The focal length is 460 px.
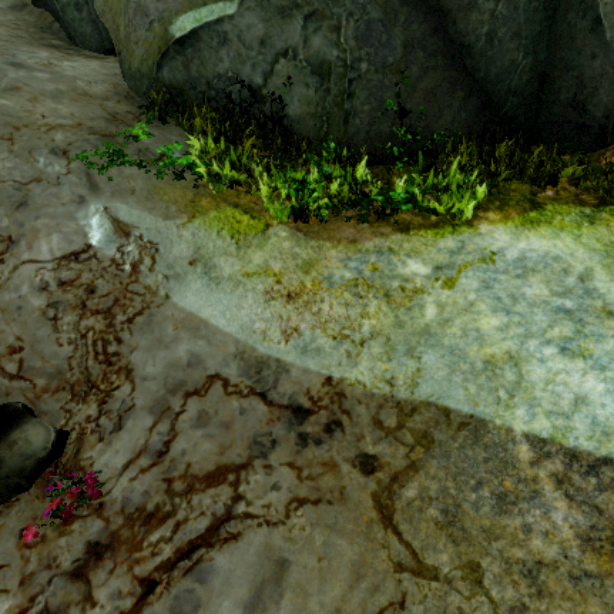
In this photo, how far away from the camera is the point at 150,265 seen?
5.27 metres

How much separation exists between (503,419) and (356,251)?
254 centimetres

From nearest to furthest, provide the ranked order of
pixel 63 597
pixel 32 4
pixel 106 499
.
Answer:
pixel 63 597 < pixel 106 499 < pixel 32 4

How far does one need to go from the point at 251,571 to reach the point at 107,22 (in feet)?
29.3

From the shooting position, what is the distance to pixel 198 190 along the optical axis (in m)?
6.14

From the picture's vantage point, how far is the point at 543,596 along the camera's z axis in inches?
105

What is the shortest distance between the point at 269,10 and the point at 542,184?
4536mm

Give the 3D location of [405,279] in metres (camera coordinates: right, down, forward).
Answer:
(1.09, -0.30, 4.87)

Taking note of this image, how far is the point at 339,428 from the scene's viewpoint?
384cm

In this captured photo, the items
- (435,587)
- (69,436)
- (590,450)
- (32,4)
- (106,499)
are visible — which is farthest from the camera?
(32,4)

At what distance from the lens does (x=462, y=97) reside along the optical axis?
21.9 ft

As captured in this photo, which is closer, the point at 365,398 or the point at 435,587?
the point at 435,587

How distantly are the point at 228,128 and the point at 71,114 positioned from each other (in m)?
2.16

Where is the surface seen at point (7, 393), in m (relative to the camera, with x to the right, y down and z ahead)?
(-2.70, 0.79, 4.54)

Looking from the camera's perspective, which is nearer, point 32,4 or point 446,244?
point 446,244

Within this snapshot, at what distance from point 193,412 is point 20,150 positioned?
4.47m

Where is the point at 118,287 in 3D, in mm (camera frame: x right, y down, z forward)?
(-1957, -214, 5124)

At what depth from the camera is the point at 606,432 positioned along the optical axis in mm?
3170

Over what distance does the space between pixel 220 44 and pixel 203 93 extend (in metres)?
0.80

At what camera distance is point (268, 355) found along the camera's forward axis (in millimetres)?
4435

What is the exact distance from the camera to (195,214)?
582 centimetres

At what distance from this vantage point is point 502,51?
6351mm

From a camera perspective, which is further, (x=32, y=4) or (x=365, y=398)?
(x=32, y=4)
